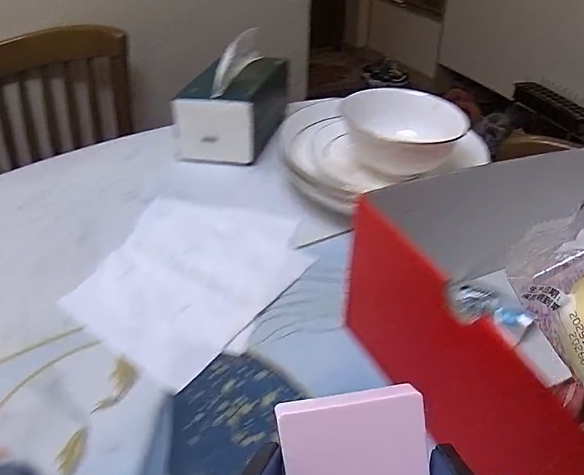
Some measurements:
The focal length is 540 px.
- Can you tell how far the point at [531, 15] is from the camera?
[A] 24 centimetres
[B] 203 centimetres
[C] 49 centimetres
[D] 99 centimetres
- [B] 203 centimetres
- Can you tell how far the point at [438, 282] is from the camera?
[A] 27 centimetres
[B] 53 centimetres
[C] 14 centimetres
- [A] 27 centimetres
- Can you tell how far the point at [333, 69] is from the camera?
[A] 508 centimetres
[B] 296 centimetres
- [B] 296 centimetres
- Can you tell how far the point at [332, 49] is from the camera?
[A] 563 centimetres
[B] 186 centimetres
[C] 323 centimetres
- [C] 323 centimetres
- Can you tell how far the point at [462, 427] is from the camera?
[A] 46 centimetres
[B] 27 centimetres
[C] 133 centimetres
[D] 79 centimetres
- [B] 27 centimetres
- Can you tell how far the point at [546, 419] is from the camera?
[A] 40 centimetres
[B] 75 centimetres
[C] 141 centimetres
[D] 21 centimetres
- [D] 21 centimetres
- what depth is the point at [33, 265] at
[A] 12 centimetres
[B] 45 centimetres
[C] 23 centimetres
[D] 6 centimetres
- [B] 45 centimetres
